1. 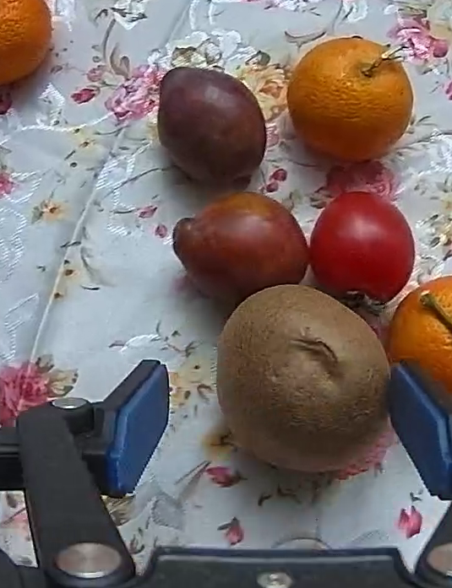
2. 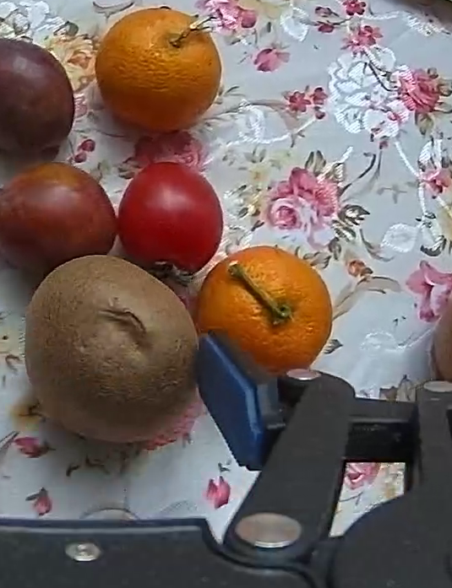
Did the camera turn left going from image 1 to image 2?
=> no
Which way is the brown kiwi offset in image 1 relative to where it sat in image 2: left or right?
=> right
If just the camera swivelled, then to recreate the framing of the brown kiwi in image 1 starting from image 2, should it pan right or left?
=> left
